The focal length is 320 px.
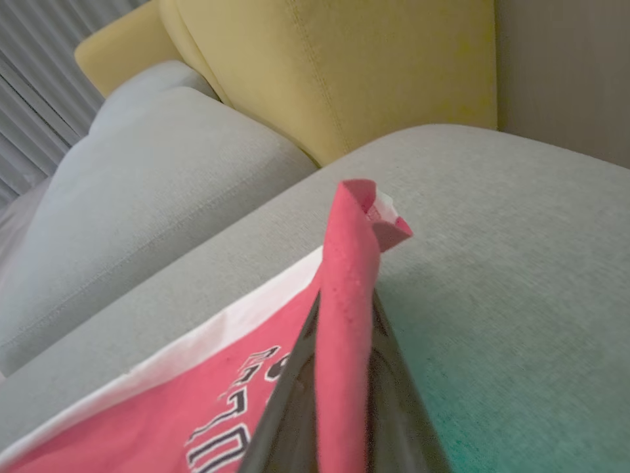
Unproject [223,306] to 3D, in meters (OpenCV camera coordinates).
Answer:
(-0.064, 0.050, 0.230)

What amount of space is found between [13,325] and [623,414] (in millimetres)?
631

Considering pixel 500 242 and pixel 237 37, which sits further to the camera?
pixel 237 37

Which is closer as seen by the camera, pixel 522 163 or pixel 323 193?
pixel 522 163

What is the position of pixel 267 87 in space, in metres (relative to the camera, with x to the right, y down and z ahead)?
(-0.079, -0.252, 0.580)

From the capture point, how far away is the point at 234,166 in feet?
1.673

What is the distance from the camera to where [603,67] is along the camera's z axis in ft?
1.242

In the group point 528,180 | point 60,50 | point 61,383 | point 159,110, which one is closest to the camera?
point 528,180

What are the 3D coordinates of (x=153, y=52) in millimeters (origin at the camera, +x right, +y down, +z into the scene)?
(-1047, -1194, 2263)

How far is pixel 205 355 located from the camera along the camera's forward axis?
17.7cm

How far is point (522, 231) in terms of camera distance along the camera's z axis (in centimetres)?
18.0

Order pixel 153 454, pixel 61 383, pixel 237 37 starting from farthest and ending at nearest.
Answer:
pixel 237 37 > pixel 61 383 > pixel 153 454

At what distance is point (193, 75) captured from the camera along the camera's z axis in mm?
1508

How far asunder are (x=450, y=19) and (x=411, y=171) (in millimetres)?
277

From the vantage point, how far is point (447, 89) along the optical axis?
0.458 meters

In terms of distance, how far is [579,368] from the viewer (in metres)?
0.118

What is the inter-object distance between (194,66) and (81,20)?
6.244 ft

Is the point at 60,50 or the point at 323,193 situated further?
the point at 60,50

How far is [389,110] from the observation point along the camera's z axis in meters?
0.445

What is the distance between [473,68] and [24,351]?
0.730 m

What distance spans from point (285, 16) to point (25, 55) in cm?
338.4

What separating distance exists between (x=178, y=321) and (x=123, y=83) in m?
2.657

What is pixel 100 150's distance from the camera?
2.832 ft
